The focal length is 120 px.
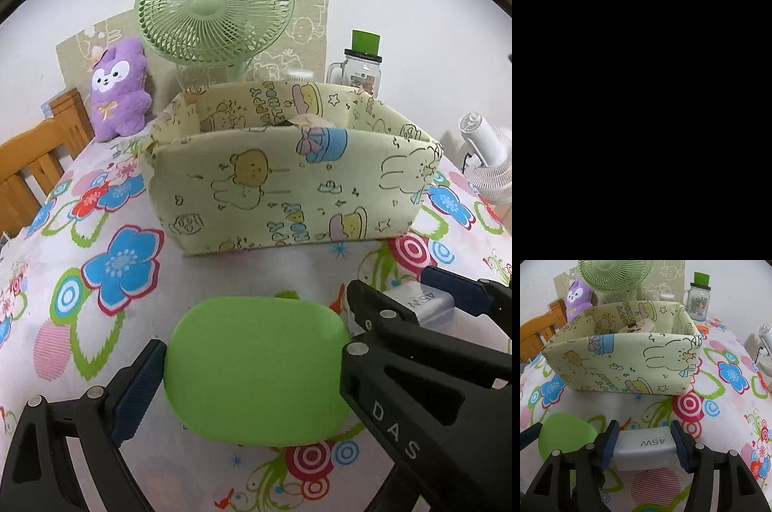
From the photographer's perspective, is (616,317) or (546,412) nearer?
(546,412)

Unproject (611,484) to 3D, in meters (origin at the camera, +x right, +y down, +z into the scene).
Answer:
(-0.041, 0.115, 0.101)

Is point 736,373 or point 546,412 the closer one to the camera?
point 546,412

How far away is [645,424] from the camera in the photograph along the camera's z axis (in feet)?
0.489

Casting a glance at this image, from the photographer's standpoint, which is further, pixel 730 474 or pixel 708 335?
pixel 708 335

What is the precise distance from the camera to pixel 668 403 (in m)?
0.166

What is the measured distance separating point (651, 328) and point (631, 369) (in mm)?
93

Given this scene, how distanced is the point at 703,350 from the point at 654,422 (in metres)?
0.200

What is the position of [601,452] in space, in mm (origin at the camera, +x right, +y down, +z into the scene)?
(-30, 44, 67)

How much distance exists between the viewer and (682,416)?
152 mm

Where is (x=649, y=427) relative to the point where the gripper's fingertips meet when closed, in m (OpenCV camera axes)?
(0.005, 0.008, 0.020)

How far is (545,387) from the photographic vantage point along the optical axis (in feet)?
0.643

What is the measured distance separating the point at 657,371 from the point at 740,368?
221 millimetres

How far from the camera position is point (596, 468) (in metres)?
0.058

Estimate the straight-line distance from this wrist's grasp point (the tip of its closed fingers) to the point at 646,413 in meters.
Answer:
0.032

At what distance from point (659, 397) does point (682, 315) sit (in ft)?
0.424

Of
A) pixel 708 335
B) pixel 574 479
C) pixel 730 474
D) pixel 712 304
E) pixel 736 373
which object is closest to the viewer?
pixel 730 474

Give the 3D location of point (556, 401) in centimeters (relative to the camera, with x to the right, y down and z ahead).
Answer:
(-16.4, 2.6, 17.4)

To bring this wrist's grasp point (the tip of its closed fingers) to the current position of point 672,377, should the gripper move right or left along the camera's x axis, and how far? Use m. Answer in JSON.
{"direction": "right", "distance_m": 0.031}

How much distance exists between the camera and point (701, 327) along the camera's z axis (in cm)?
31.7

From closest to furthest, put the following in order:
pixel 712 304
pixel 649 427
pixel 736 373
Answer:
pixel 649 427 < pixel 736 373 < pixel 712 304

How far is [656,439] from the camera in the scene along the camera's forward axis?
94 mm

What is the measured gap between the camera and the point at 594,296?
1.266 ft

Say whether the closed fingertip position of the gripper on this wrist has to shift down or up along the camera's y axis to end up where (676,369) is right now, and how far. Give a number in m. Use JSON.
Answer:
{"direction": "up", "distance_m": 0.061}

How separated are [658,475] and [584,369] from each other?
155mm

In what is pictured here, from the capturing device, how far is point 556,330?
1.614ft

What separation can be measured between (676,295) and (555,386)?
53.9 centimetres
